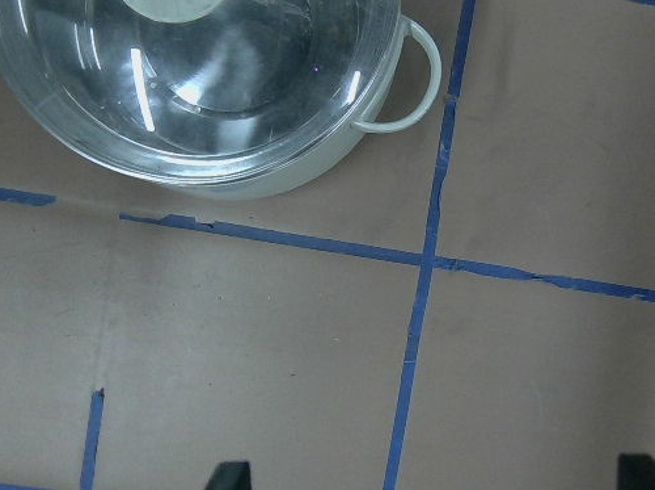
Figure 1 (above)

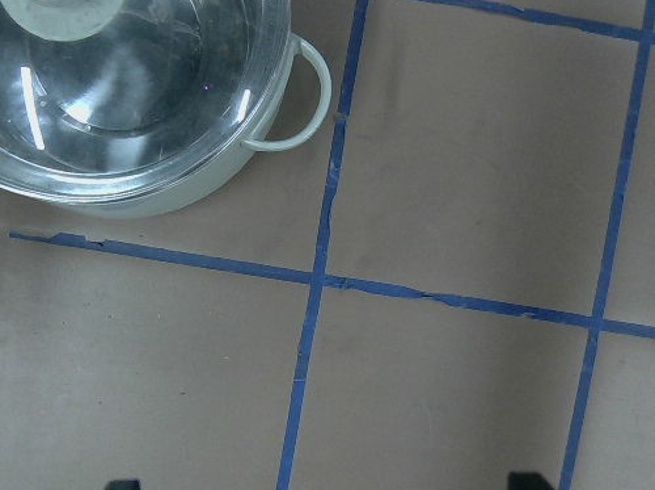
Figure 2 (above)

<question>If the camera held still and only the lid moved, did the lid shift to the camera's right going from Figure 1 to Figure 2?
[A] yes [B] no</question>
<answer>[B]</answer>
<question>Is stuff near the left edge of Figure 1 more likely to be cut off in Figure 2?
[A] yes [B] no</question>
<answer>[A]</answer>
